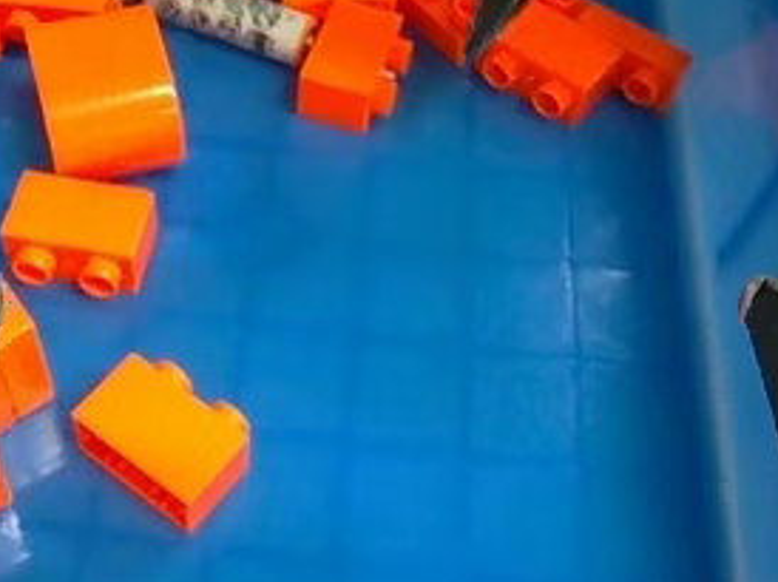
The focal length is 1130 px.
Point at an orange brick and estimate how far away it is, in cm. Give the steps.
Position in the image: (174, 447)
Endpoints: (100, 386), (231, 486)
Span in pixels = √((231 - 100)² + (486 - 386)²) = 165 px
Actual span ≈ 3.1 cm
Distance = focal length · actual span / span in pixels = 1130 · 3.1 / 165 = 21.2 cm
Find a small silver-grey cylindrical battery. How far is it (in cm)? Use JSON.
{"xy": [274, 29], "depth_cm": 27.6}
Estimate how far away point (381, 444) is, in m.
0.224
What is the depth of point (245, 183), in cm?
26.1
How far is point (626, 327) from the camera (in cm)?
24.1
